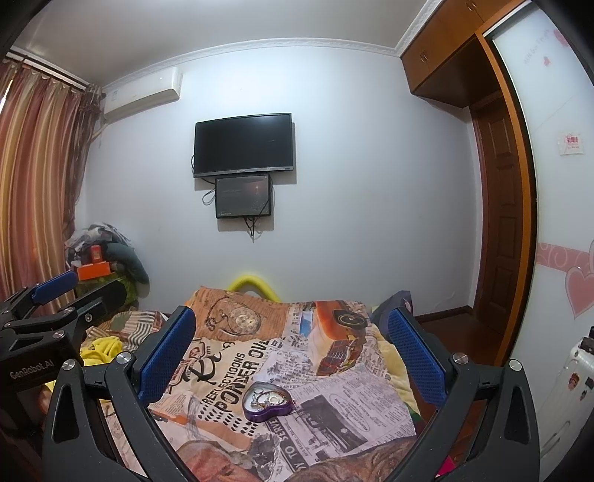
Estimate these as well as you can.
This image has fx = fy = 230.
From where the picture was taken, pixel [431, 127] is about 1.48 metres away.
The z-distance from the camera to pixel [449, 316] is 1.70 metres.
Pixel [460, 257] and pixel [426, 326] are 0.68 metres apart.
Along the camera's viewing axis, pixel [426, 326] is 1.64 metres out.
distance from pixel [431, 127] to pixel [449, 316] is roughly 1.71 metres
A straight line from pixel [268, 208] to pixel [469, 212] would be 1.75 metres long.
Along the camera's viewing axis, pixel [240, 183] is 1.49 metres out.
